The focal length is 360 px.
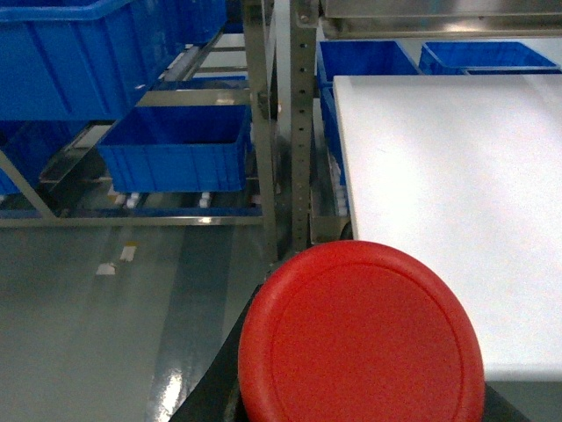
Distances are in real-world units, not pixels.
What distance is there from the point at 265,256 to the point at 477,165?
0.902m

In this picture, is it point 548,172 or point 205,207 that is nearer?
point 548,172

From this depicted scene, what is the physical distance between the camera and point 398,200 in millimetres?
438

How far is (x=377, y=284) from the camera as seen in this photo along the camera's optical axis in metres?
0.066

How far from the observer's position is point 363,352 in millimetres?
62

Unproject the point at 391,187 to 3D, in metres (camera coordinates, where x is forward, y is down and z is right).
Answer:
(0.453, -0.041, 0.129)

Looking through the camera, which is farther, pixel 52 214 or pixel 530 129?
pixel 52 214

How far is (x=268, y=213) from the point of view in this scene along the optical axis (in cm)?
102.8

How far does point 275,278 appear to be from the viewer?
0.219 ft

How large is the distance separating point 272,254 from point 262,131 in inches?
19.69

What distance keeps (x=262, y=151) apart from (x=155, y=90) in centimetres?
26.6

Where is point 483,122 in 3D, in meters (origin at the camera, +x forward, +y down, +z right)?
(0.538, -0.147, 0.294)

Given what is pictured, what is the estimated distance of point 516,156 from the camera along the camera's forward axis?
19.20 inches

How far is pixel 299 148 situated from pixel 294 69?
0.679 ft

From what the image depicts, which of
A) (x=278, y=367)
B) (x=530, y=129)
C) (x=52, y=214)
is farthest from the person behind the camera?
(x=52, y=214)

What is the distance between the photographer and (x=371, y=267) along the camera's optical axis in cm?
6.7

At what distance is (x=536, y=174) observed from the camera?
0.463 metres

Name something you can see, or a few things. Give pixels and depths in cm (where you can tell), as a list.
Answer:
- grey floor (115,308)
- round red cap (360,338): 6.3 cm
- table (457,201): 43.5 cm
